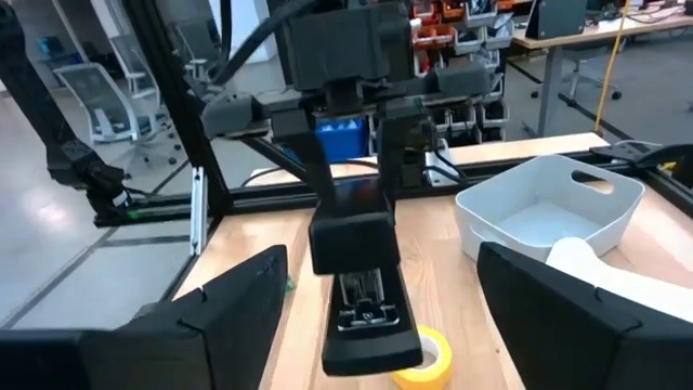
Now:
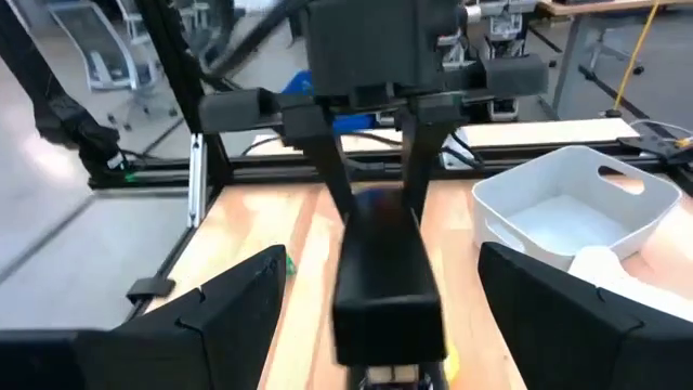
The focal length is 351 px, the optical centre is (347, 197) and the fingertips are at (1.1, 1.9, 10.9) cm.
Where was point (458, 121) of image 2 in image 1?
[419, 118]
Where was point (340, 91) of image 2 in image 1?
[316, 85]
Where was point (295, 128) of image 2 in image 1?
[282, 129]
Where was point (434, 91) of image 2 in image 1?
[399, 95]
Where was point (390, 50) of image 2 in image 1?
[355, 53]
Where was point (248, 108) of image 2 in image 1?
[243, 112]
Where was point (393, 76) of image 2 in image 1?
[356, 70]
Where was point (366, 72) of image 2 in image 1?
[335, 65]
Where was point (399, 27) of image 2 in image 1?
[360, 36]
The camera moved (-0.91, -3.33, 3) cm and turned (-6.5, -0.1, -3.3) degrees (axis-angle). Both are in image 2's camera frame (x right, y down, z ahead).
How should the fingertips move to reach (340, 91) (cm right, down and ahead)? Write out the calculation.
Match in image 1: (316, 85)
Lens distortion: small
Without the rotation = (316, 85) rotated by (6.5, 0.1, 3.3) degrees = (323, 38)
Disparity in y = 38 − 91 = -53 px
Pixels from centre = 38 − 197 = -159 px
Depth = (focal length × move down − pixels from centre × move ahead) ÷ disparity = (351 × (-3.33) − (-159) × 3) ÷ (-53) = (-1168.83 − (-477)) ÷ (-53) = -691.83 ÷ (-53) = 13.1 cm
Right of the camera = (x − centre x) × depth ÷ focal length = (340 − 347) × 13.1 ÷ 351 = -0.3 cm
Down from the camera = (y − centre y) × depth ÷ focal length = (91 − 197) × 13.1 ÷ 351 = -4.0 cm
Offset = (right, down, depth) − fingertips = (-0.3, -4.0, 13.1) − (1.1, 1.9, 10.9) = (-1.4, -5.9, 2.2) cm
Between the fingers? no
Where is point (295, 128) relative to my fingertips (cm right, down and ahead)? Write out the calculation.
Match in image 1: (282, 129)
Lens distortion: small
Without the rotation = (282, 129) rotated by (6.5, 0.1, 3.3) degrees = (286, 83)
Disparity in y = 83 − 128 = -45 px
Pixels from centre = 83 − 197 = -114 px
Depth = (focal length × move down − pixels from centre × move ahead) ÷ disparity = (351 × (-3.33) − (-114) × 3) ÷ (-45) = (-1168.83 − (-342)) ÷ (-45) = -826.83 ÷ (-45) = 18.4 cm
Right of the camera = (x − centre x) × depth ÷ focal length = (295 − 347) × 18.4 ÷ 351 = -2.7 cm
Down from the camera = (y − centre y) × depth ÷ focal length = (128 − 197) × 18.4 ÷ 351 = -3.6 cm
Offset = (right, down, depth) − fingertips = (-2.7, -3.6, 18.4) − (1.1, 1.9, 10.9) = (-3.8, -5.5, 7.5) cm
Between the fingers? no
